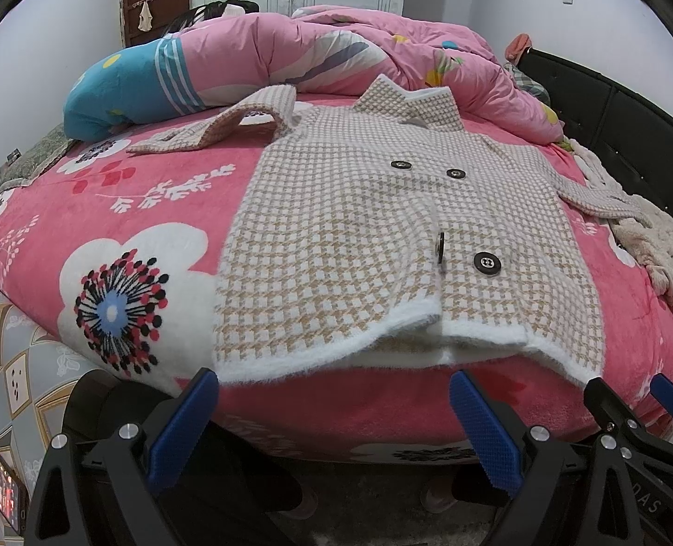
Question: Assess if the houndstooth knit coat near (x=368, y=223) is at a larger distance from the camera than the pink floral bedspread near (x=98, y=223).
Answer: No

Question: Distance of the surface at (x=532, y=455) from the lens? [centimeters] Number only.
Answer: 6.2

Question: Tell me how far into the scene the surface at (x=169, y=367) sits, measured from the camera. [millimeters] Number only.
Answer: 204

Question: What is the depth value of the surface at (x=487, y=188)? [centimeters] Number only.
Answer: 29.0

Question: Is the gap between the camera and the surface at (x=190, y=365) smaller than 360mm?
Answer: Yes

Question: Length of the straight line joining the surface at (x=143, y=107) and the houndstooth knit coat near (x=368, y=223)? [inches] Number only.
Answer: 28.0

